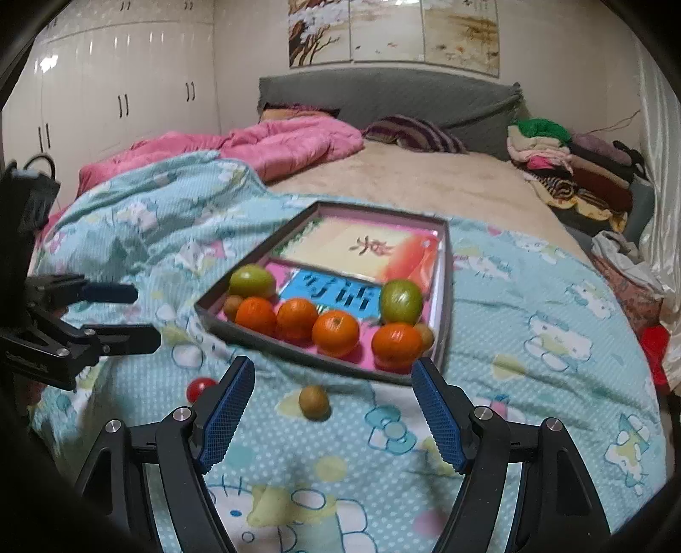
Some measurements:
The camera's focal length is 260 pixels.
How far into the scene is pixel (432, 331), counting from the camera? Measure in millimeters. About 215mm
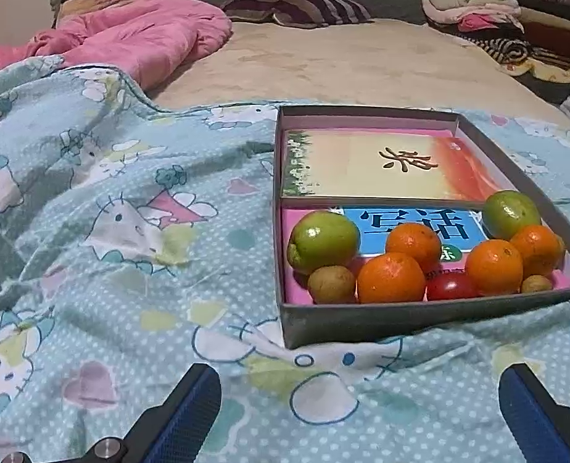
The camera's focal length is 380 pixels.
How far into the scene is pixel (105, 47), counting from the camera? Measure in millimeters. About 546mm
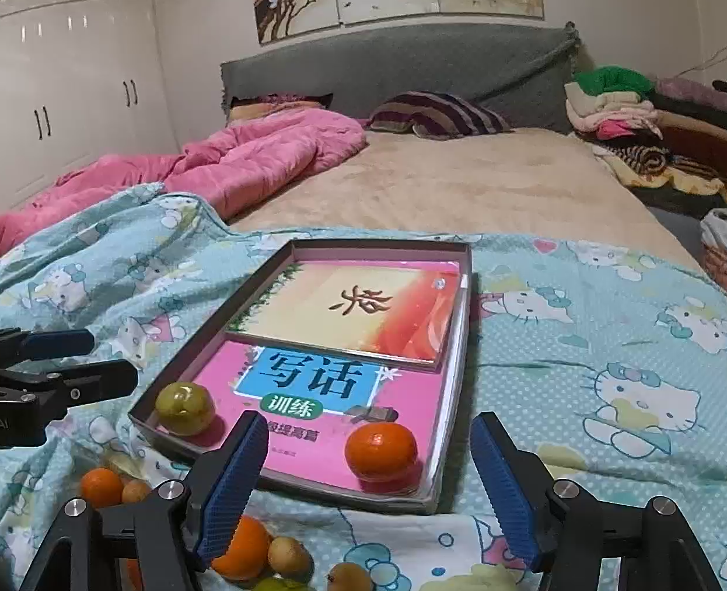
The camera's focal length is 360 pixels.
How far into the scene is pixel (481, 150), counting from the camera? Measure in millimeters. About 1028mm
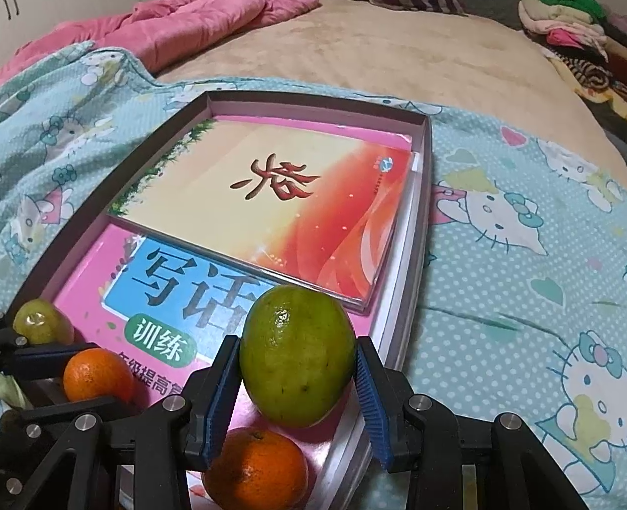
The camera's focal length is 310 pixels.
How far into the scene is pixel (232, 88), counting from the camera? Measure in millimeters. About 336mm
